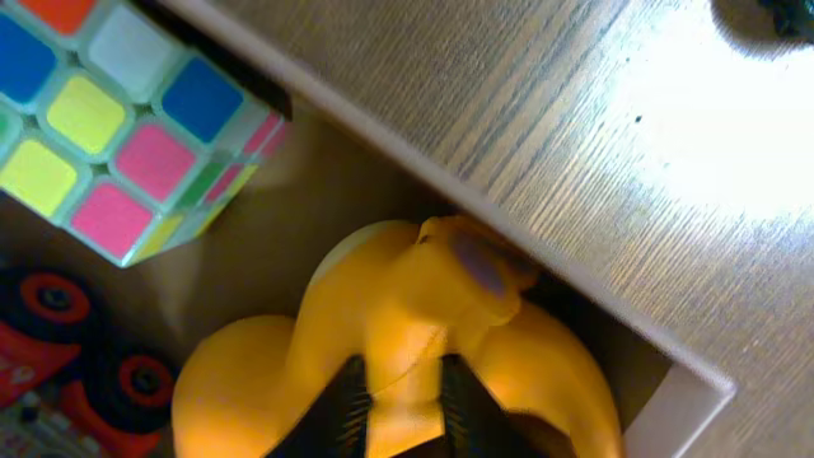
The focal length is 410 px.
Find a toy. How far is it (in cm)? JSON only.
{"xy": [111, 381], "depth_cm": 14.5}
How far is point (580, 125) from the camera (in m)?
0.168
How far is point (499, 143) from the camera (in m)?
0.167
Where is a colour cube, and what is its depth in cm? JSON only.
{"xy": [140, 138], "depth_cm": 10.2}
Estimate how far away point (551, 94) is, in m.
0.165
